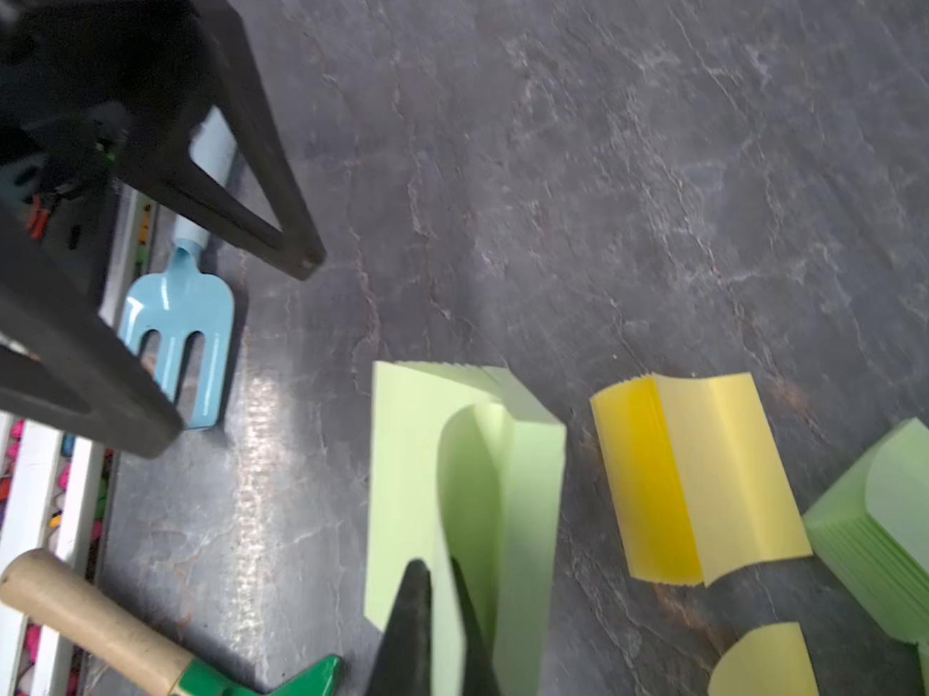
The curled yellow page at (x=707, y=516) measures 3.1 in across.
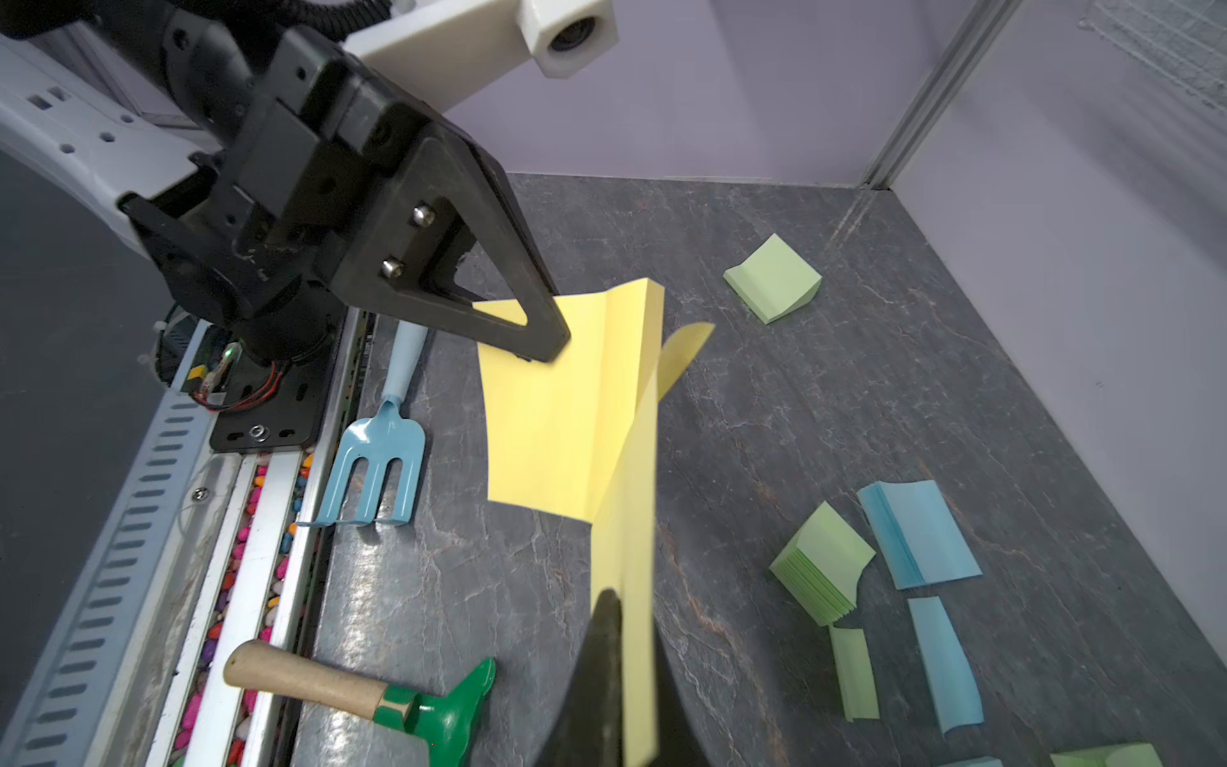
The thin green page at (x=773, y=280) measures 3.1 in across.
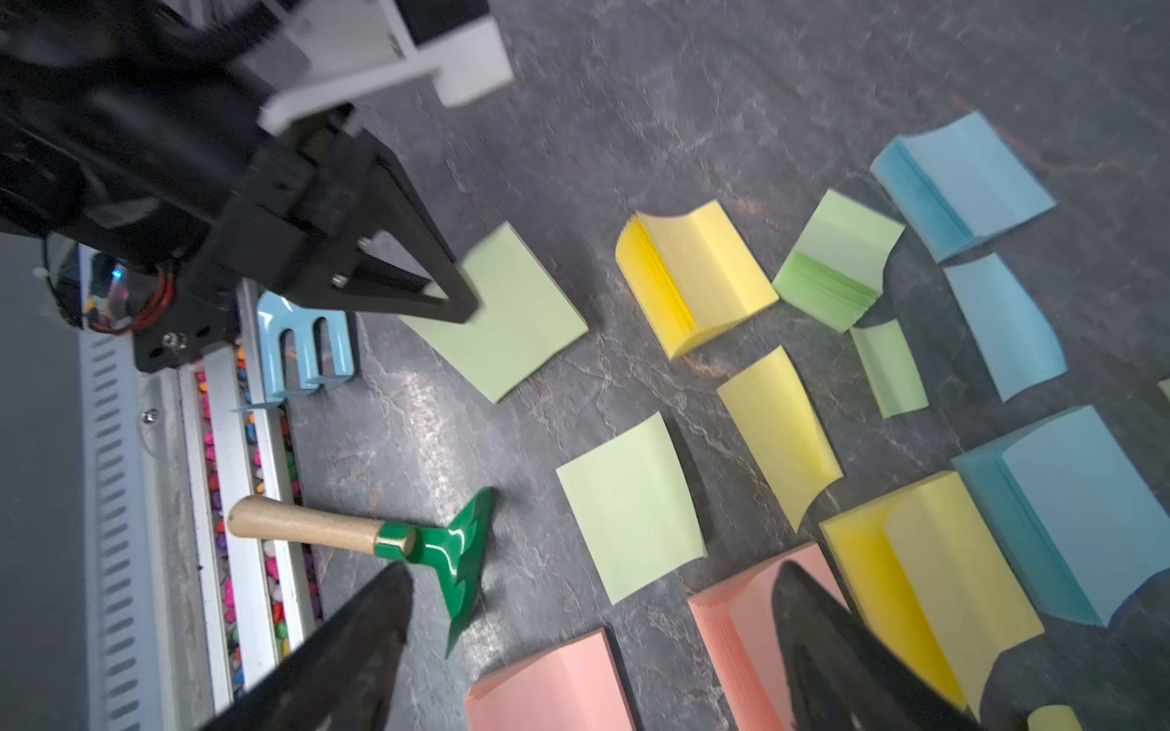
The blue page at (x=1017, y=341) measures 1.6 in across.
